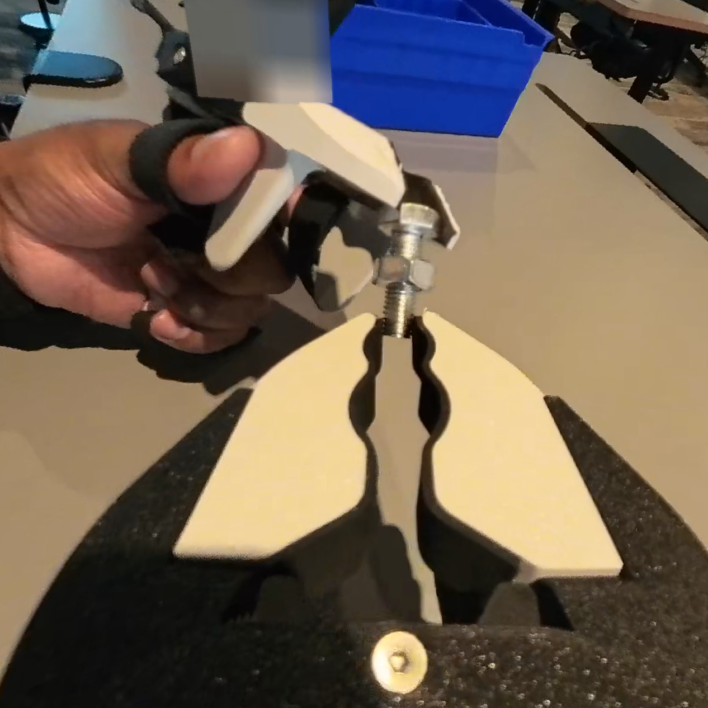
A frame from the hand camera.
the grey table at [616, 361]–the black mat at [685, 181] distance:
358 mm
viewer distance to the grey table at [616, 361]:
282 mm
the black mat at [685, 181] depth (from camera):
483 mm
